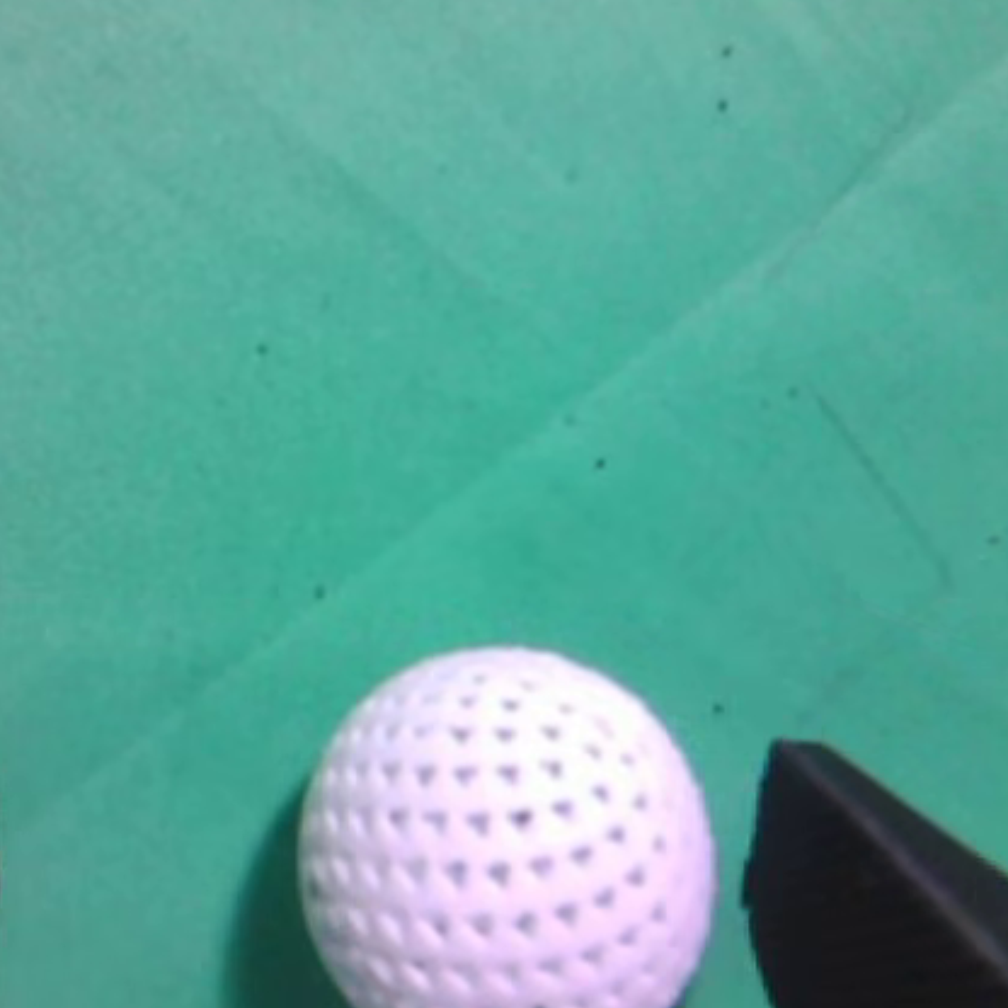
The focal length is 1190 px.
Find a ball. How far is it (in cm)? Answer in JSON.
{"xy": [507, 866], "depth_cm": 9.8}
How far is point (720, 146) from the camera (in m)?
0.14
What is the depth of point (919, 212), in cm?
14.9
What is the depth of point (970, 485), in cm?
15.2
